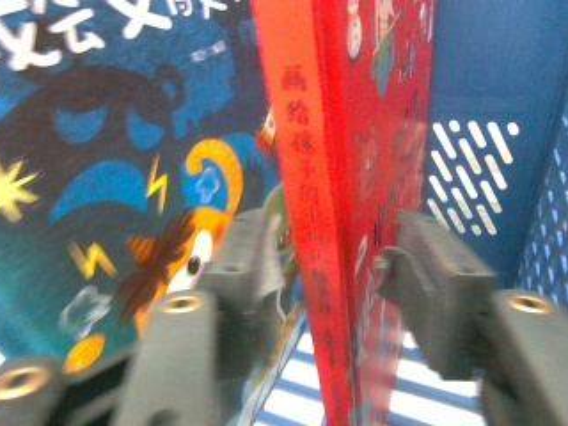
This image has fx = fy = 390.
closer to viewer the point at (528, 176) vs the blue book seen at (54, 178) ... blue book seen at (54, 178)
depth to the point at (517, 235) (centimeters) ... 26.0
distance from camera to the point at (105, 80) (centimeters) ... 12.7
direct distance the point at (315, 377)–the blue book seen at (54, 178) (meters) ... 0.206
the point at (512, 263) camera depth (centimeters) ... 27.3
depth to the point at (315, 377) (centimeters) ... 25.8
